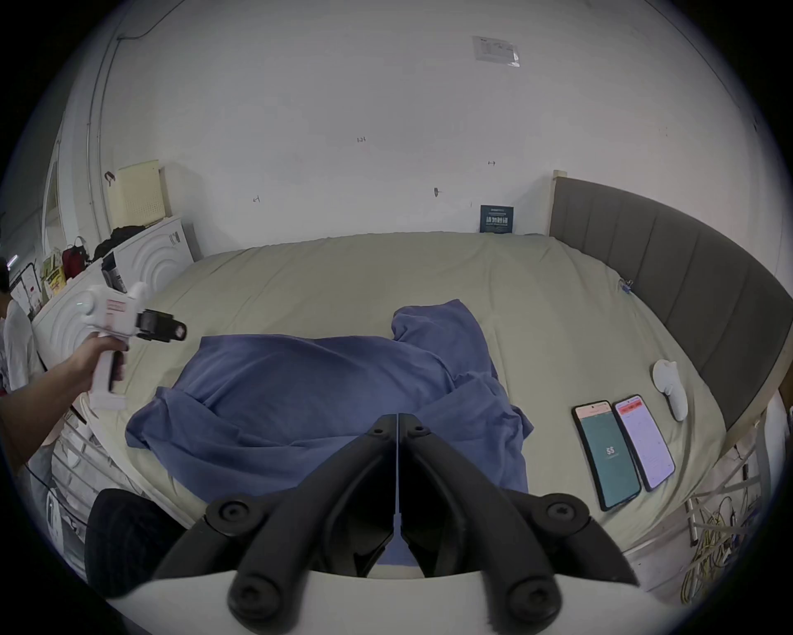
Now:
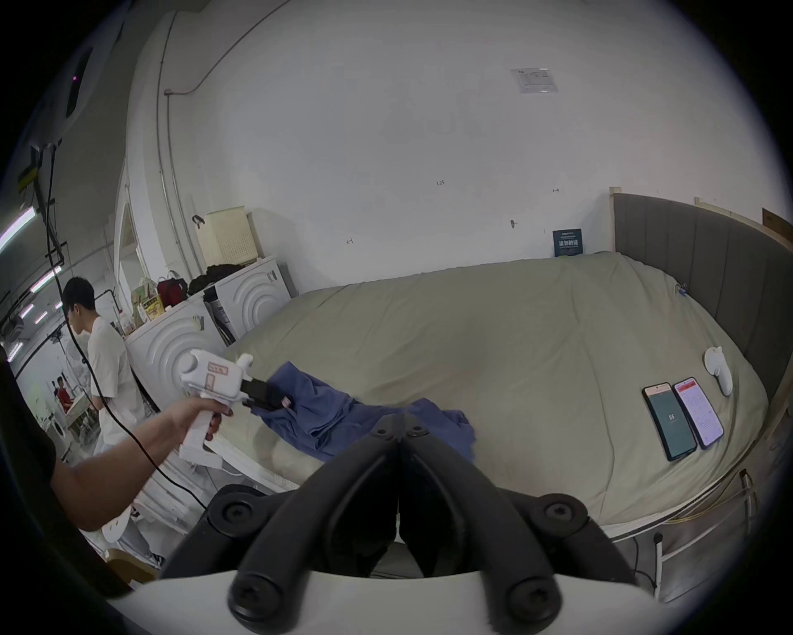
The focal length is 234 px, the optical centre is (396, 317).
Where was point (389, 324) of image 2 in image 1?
[268, 295]
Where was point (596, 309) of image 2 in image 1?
[517, 295]
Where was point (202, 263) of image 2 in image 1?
[111, 226]
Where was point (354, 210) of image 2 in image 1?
[265, 165]
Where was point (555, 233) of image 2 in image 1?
[483, 208]
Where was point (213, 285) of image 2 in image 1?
[113, 251]
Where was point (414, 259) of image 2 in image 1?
[322, 222]
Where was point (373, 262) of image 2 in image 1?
[279, 224]
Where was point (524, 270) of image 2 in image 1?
[440, 242]
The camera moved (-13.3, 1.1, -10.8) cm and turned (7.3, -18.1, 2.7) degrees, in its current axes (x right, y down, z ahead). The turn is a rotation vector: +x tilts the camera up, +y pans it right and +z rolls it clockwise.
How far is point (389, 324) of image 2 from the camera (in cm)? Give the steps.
Match in image 1: (268, 295)
Lens distortion: too large to triangulate
Depth ≈ 79.4 cm
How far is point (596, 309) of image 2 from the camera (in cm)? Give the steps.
Match in image 1: (517, 295)
Lens distortion: too large to triangulate
Depth ≈ 50.6 cm
